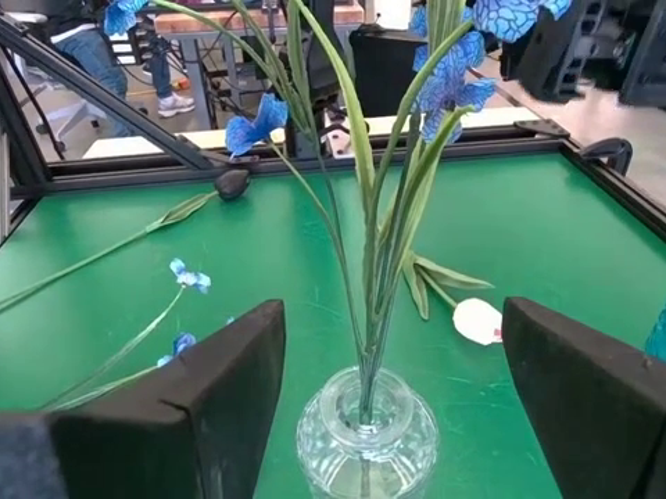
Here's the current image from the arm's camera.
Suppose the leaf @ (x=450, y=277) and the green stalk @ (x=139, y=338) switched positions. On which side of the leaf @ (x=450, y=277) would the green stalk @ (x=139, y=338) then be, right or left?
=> right
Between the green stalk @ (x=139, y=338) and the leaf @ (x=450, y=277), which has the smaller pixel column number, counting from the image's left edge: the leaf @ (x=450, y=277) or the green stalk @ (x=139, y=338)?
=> the green stalk
